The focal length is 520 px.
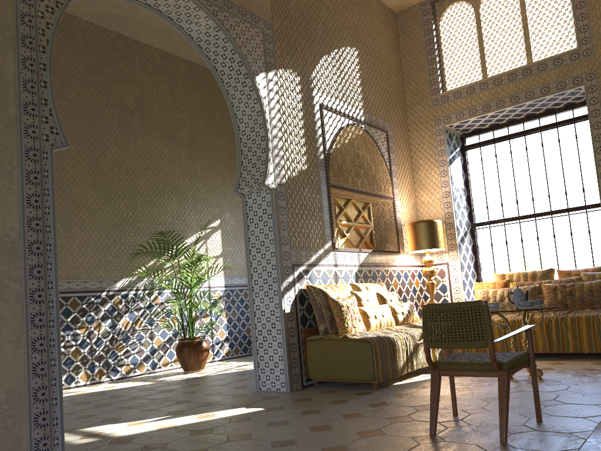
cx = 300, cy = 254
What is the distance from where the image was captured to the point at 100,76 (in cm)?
1173

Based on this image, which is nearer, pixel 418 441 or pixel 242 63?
pixel 418 441

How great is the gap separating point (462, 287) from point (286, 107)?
18.3ft

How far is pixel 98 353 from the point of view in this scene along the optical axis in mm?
10894

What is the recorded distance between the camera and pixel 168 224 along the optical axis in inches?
500

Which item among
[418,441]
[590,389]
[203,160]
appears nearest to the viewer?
[418,441]

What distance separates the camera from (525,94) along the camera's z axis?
10527mm

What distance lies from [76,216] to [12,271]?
20.7ft

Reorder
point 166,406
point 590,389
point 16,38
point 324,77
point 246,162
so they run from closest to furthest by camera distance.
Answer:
point 16,38 < point 590,389 < point 166,406 < point 246,162 < point 324,77

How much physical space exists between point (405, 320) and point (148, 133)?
7669 mm

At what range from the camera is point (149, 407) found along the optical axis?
7524mm

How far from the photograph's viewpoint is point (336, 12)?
1021 centimetres

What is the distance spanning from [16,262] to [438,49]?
405 inches

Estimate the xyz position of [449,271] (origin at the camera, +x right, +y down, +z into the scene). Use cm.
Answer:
(328, 38, 1145)

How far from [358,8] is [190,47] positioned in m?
4.58

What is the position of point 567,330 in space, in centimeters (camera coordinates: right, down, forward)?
(448, 127, 873)

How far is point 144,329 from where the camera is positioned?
11.8 metres

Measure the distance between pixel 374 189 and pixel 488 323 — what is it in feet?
20.6

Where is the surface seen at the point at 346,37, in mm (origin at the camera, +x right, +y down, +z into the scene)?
(923, -4337, 10407)

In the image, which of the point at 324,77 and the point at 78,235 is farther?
the point at 78,235

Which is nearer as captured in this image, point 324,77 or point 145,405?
point 145,405

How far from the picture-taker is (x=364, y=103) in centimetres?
1064

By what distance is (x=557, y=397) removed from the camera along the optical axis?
5912 mm
